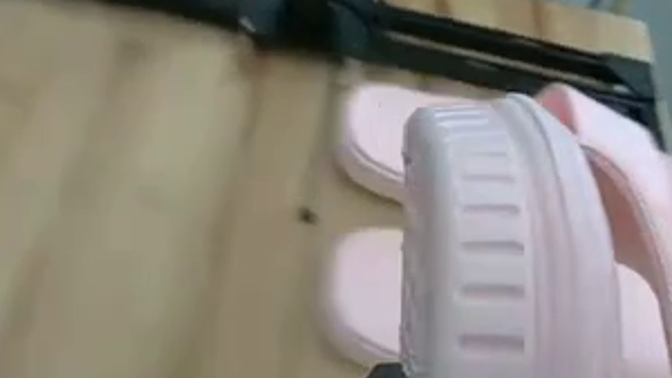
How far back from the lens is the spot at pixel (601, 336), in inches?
Roughly 2.6 in.
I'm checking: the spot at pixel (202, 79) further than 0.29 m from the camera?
yep
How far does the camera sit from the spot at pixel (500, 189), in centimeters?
I'd say 7.3 cm.
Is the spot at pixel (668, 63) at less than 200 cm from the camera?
nope
